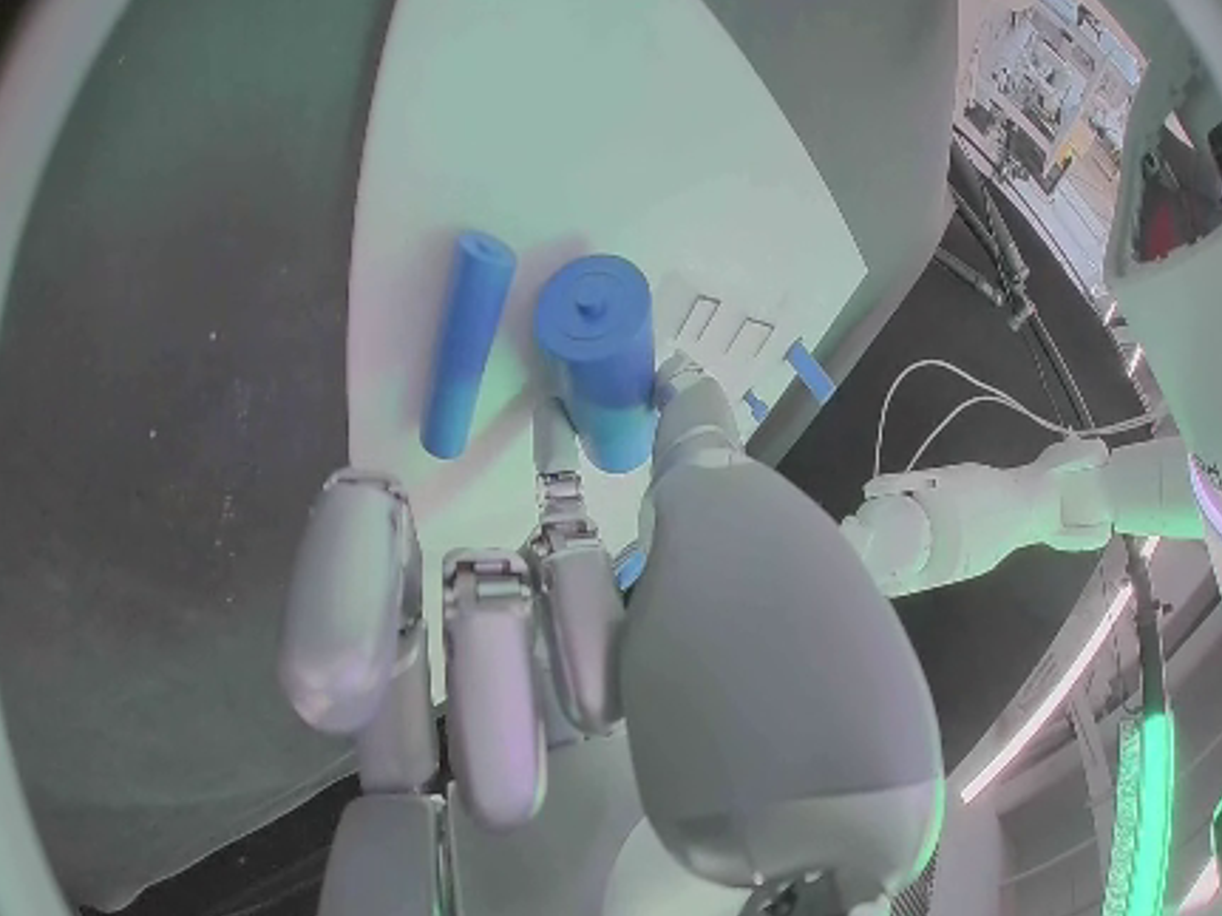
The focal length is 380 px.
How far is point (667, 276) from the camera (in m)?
0.137
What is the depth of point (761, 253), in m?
0.168
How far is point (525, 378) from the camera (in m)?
0.126
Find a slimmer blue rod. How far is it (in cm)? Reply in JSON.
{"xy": [466, 338], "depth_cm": 8.1}
